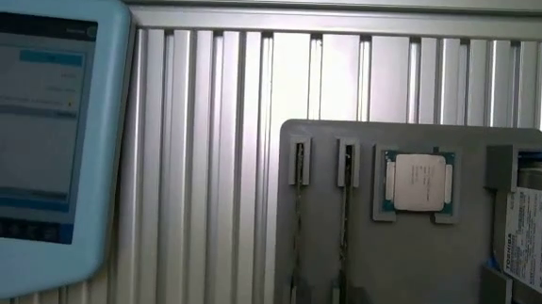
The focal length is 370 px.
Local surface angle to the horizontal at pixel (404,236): 0°
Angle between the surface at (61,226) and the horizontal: 6°
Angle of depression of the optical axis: 84°
